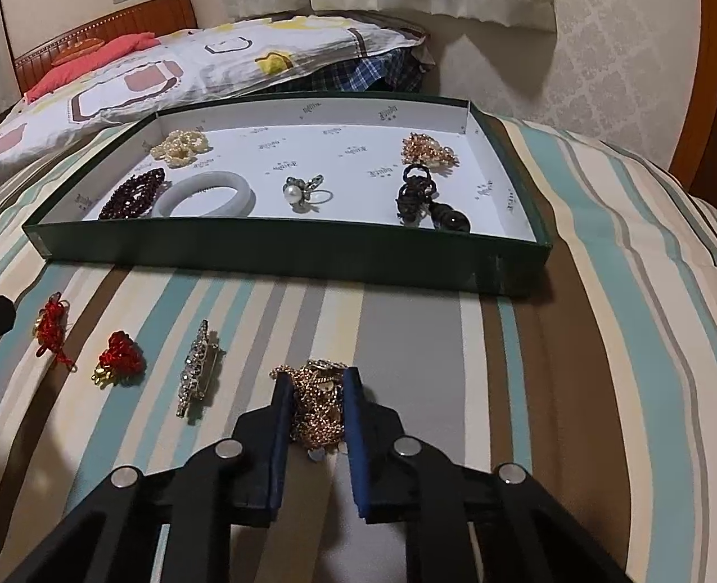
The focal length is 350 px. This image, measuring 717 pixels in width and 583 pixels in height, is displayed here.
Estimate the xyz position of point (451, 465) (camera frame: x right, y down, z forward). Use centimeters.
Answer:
(2.3, 4.0, 7.1)

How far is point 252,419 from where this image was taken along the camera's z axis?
9.0 cm

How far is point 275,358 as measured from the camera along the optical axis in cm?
13.7

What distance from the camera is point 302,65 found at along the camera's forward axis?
649 millimetres

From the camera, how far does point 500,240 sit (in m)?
0.134

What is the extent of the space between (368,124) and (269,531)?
31.7 centimetres

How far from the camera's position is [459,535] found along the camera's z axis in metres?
0.051

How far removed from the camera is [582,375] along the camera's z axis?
0.129 meters

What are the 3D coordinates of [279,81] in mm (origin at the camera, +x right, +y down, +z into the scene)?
(-158, -461, 639)

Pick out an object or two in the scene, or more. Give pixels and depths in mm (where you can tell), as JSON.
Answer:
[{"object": "bedspread", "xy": [607, 306], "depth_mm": 155}, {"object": "dark green tray", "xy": [270, 256], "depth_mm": 157}, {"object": "silver brooch", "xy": [197, 368], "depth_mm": 120}, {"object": "pale grey-white bangle", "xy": [205, 194]}, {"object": "rose-gold chain", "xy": [318, 402]}]

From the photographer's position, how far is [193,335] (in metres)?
0.143

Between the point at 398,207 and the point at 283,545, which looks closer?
the point at 283,545

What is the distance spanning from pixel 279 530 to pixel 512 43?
0.944m

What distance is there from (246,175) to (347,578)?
250mm

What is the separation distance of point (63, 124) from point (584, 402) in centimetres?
81.3

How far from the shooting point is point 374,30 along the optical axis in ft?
2.404

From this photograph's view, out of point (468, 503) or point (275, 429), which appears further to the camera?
point (275, 429)

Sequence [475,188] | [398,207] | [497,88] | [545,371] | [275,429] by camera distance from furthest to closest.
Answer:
1. [497,88]
2. [475,188]
3. [398,207]
4. [545,371]
5. [275,429]
